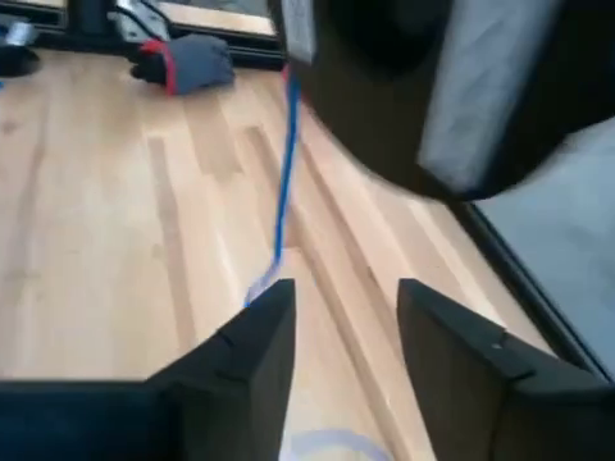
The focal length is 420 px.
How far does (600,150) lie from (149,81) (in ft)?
10.438

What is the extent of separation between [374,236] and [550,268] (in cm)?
169.5

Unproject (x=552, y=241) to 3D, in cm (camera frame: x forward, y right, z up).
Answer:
(192.0, 115.4, -5.1)

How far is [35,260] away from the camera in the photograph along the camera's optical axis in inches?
11.73

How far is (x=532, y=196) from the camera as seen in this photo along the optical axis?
2144mm

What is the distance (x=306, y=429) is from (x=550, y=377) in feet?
0.790

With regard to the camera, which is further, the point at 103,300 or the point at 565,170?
the point at 565,170

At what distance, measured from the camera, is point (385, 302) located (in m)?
0.359

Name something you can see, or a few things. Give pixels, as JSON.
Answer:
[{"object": "blue cord", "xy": [286, 168]}]

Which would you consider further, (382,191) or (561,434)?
(382,191)

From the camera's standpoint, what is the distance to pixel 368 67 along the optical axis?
0.205ft

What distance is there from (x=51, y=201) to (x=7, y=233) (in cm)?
4.2

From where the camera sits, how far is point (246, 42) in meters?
0.592

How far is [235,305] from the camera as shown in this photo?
317 mm

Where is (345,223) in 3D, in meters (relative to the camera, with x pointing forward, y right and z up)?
(0.414, 0.038, 0.007)

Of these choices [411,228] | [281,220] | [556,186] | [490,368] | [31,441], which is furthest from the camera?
[556,186]

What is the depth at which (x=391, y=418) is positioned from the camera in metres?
0.291

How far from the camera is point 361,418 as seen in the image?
28.5 centimetres
